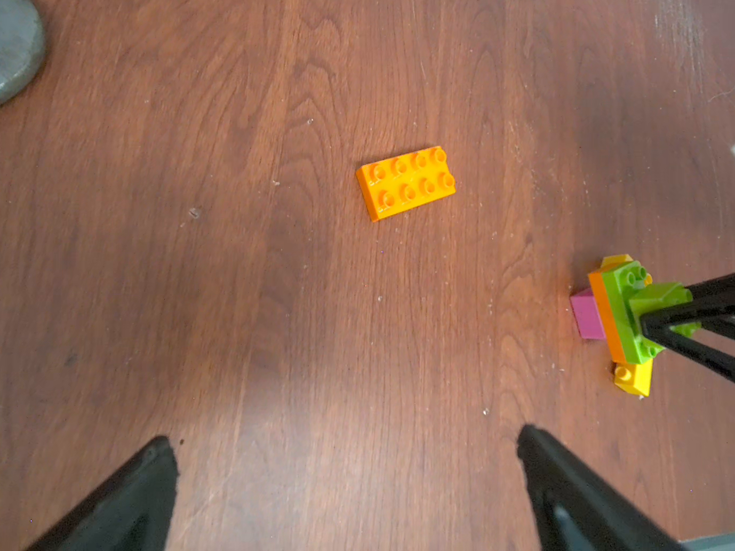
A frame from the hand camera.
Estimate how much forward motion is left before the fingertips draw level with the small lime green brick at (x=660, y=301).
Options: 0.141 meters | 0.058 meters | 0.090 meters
0.141 meters
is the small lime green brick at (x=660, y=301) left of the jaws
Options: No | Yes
No
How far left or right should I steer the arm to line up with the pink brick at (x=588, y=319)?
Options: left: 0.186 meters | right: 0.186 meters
right: 0.186 meters
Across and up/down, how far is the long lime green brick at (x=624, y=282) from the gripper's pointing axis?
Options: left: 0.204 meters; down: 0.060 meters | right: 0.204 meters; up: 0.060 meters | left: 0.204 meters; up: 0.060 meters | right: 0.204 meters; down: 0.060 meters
right: 0.204 meters; down: 0.060 meters
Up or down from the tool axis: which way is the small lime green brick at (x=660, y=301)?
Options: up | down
down
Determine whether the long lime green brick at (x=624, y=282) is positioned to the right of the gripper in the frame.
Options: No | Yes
Yes
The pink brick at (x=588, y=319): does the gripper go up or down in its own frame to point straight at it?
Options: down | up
down
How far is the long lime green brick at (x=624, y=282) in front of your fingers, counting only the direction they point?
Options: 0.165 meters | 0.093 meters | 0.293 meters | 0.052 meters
0.165 meters
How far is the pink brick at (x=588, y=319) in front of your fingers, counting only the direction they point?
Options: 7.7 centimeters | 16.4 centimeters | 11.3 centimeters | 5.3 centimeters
16.4 centimeters
